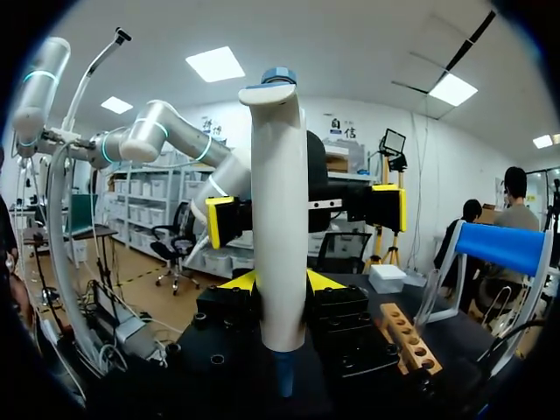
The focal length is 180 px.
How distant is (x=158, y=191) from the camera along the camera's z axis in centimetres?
220.4

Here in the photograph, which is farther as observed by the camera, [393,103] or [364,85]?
[393,103]

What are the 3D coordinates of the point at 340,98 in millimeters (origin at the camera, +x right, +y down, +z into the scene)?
(842, -1577, 2311)

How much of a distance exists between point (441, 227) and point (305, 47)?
119.88 inches

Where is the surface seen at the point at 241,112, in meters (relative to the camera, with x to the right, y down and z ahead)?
(-0.660, -1.434, 2.551)

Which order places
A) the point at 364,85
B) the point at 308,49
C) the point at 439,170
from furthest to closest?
1. the point at 439,170
2. the point at 364,85
3. the point at 308,49

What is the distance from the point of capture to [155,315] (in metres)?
1.07

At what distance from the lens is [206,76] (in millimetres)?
1845

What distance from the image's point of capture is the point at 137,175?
261.3 centimetres

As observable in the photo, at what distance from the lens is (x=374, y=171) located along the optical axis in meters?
2.23

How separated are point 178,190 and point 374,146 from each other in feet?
9.33

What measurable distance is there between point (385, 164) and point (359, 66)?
1.17 meters

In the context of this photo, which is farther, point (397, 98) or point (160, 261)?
point (160, 261)

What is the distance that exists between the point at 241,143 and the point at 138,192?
1.88 metres

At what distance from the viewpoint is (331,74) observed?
179.7 cm

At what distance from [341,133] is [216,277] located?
2.54m

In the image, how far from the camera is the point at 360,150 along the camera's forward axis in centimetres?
228.1

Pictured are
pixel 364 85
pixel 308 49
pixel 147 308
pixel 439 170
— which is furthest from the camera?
pixel 439 170

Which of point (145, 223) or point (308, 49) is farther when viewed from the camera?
point (145, 223)

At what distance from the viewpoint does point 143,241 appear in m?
2.29

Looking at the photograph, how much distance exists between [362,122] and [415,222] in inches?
63.29

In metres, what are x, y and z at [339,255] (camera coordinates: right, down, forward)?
(0.475, 0.421, 1.474)

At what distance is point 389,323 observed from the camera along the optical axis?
0.24m
